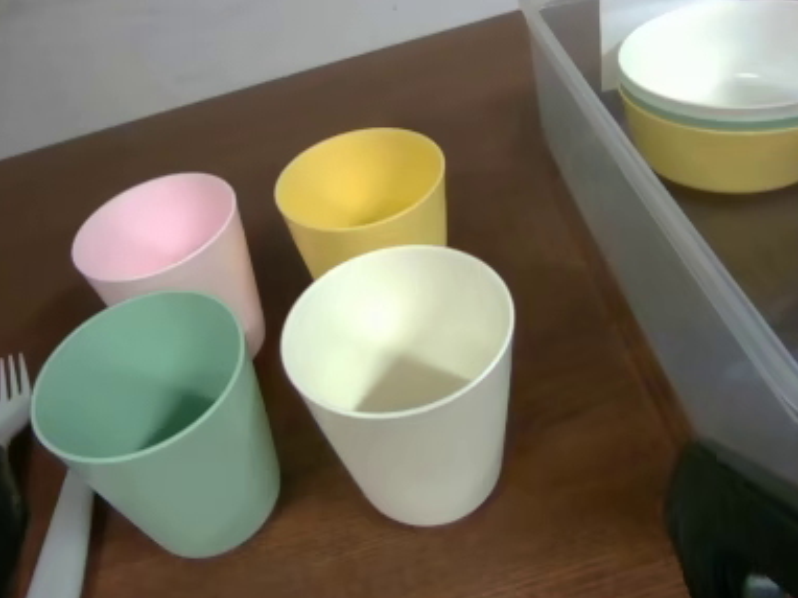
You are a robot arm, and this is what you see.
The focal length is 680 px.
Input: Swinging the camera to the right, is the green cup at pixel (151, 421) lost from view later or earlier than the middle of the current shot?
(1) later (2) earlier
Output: (2)
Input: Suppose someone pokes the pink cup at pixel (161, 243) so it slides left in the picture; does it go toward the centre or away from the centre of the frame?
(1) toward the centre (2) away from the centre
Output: (2)
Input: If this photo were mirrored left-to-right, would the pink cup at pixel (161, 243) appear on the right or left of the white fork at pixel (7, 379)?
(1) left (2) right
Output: (1)
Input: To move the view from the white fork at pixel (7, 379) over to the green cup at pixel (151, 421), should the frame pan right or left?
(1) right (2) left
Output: (1)
